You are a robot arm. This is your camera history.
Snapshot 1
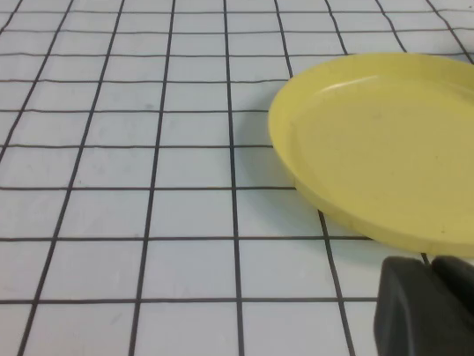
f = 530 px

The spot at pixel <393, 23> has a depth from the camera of 48.2 cm.
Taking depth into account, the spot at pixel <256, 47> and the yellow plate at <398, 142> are 15.9 cm apart.
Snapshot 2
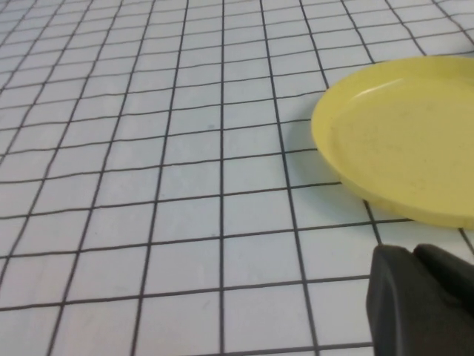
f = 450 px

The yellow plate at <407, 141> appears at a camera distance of 33.3 cm.
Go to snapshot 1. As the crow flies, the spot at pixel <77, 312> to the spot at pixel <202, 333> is 6.1 cm.
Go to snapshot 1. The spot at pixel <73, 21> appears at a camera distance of 47.8 cm.
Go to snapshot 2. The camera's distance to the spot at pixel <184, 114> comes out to 40.9 cm.
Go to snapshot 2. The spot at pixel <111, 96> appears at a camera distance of 45.1 cm.
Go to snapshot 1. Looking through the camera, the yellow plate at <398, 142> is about 34.7 cm away.
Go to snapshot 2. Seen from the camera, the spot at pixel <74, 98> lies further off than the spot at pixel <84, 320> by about 19.5 cm.
